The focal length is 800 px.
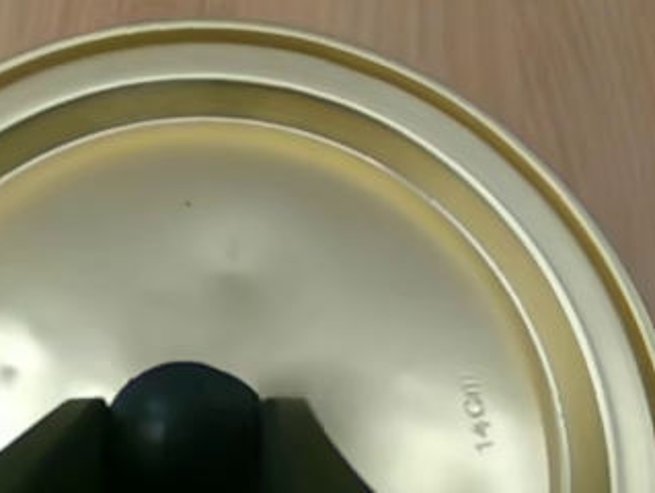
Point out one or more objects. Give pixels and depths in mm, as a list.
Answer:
- gold lid (220, 233): 147 mm
- black knob (185, 461): 113 mm

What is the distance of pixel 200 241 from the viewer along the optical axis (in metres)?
0.146

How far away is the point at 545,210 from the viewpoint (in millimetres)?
143

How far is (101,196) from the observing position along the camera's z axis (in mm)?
148

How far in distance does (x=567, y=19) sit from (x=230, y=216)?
0.192m

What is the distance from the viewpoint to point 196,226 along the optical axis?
0.147 m

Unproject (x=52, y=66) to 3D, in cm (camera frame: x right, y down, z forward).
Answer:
(-5.3, -3.4, 14.9)

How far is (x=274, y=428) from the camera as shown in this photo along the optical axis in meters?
0.109

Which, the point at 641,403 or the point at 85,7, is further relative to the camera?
the point at 85,7

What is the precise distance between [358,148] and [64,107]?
0.056 meters

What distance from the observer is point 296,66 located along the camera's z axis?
0.149 m

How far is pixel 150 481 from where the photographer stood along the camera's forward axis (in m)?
0.114

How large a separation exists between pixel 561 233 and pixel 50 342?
0.302 feet

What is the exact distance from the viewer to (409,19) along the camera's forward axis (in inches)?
11.13

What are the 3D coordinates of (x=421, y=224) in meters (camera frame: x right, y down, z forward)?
(0.017, -0.004, 0.147)

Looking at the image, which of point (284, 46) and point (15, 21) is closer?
point (284, 46)

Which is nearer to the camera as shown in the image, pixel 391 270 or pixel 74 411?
pixel 74 411
